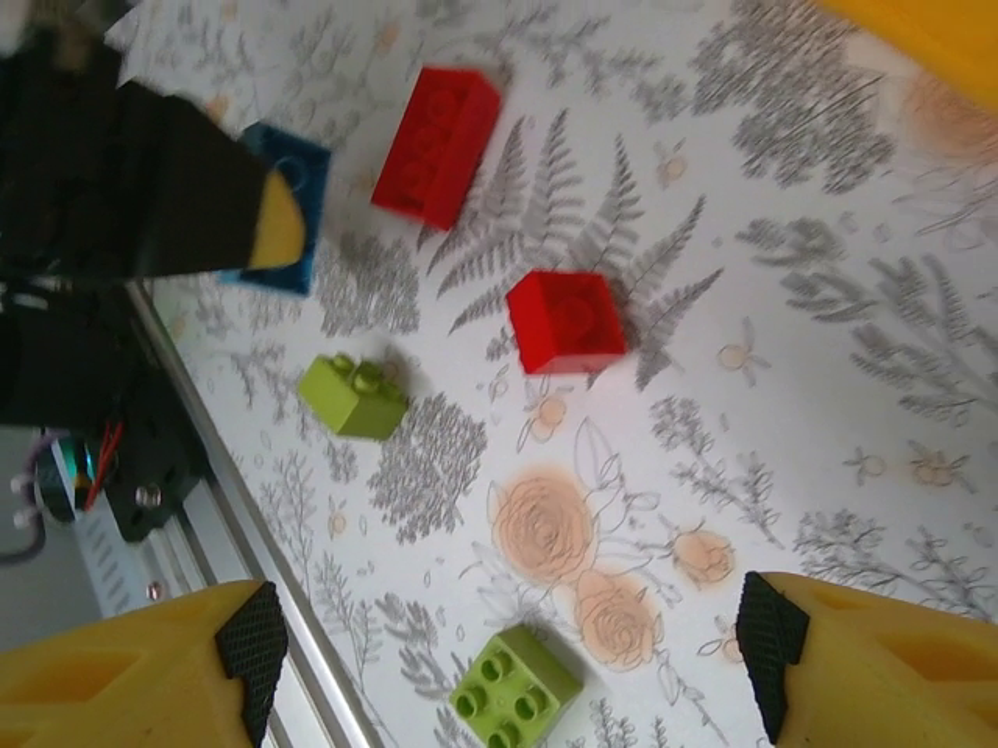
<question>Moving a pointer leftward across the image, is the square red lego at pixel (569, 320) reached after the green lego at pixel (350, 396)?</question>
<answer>no</answer>
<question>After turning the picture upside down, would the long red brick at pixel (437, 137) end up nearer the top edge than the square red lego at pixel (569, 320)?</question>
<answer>no</answer>
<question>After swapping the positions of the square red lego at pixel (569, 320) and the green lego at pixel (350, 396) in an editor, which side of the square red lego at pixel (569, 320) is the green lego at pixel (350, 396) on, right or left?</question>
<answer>right</answer>
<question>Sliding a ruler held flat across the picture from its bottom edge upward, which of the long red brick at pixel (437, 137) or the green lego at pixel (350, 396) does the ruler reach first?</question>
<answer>the green lego</answer>
